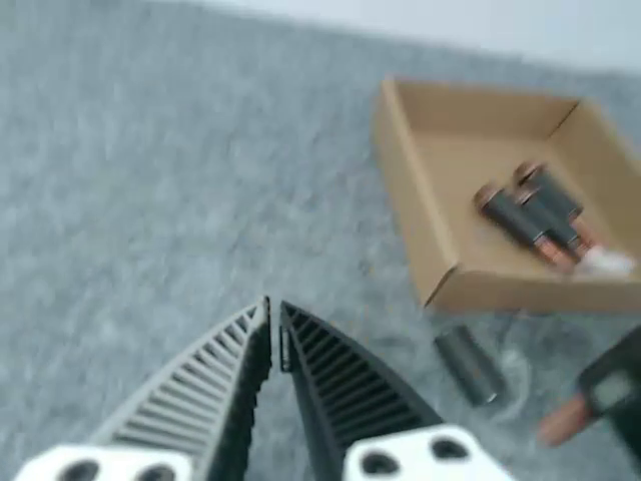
From the camera, how far is the bare sleeve at <470, 366>? In mm, please. 197
What's the range from the camera to point <155, 448>? In mm, please. 76
From point <103, 159>, how far is the bare sleeve at <470, 366>? In mm, please. 209
Point <103, 159> — depth? In mm, please. 240
